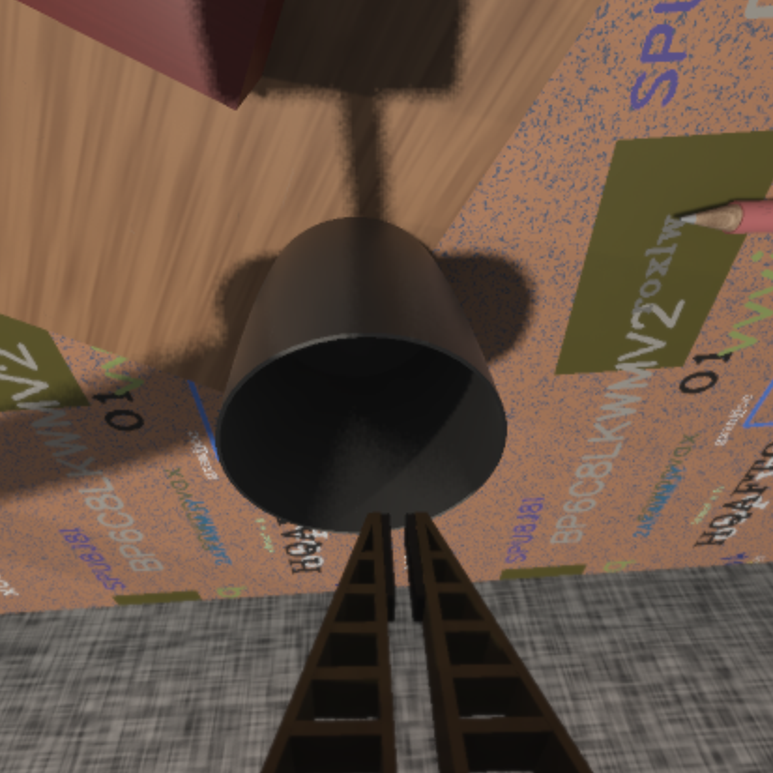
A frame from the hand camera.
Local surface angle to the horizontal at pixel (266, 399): 87°
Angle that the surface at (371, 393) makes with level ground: 84°
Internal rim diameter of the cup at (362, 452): 9 centimetres
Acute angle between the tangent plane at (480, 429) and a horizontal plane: 89°
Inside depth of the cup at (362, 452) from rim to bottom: 9 centimetres
